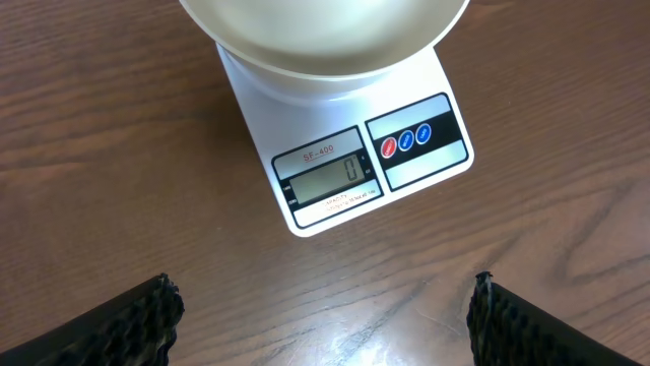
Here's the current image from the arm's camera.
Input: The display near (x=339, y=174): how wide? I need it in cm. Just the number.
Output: 1.9
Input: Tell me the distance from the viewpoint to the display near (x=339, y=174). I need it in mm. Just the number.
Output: 238
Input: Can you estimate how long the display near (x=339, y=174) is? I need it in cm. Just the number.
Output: 5.0
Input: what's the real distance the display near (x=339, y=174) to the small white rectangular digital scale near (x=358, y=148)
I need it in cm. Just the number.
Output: 2.3
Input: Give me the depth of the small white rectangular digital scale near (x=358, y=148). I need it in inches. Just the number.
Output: 9.5
